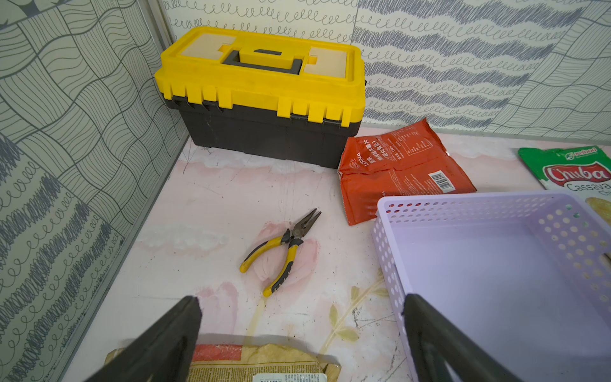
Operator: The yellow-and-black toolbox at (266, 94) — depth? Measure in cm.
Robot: 34.3 centimeters
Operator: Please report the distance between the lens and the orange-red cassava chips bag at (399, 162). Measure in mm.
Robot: 466 millimeters
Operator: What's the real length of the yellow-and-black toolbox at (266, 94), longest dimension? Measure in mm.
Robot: 346 millimeters
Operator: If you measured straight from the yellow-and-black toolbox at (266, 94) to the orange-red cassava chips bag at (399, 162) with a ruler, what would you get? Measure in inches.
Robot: 12.2 inches
